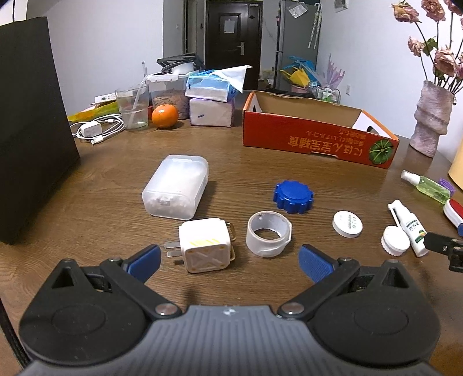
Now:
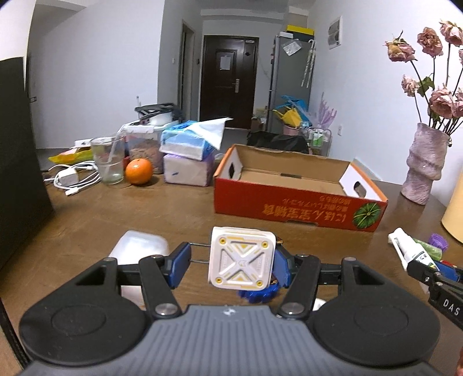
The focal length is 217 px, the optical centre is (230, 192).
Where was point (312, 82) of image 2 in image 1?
[319, 43]
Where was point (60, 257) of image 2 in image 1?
[94, 193]
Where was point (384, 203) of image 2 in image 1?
[396, 141]
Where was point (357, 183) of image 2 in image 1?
[370, 127]
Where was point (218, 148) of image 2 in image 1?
[240, 92]
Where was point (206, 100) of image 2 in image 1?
[211, 64]
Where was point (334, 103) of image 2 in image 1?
[342, 64]
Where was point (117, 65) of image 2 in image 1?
[120, 34]
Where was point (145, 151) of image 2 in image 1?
[169, 98]
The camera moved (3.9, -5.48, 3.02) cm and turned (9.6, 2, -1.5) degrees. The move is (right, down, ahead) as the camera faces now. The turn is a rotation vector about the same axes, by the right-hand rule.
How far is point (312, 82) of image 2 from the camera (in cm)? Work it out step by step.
Same point in image 1: (319, 43)
Lens distortion: too large to triangulate
Depth by eye ≈ 254.0 cm
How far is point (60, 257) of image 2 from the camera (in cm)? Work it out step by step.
Same point in image 1: (94, 193)
Lens distortion: too large to triangulate
Depth by eye ≈ 23.9 cm
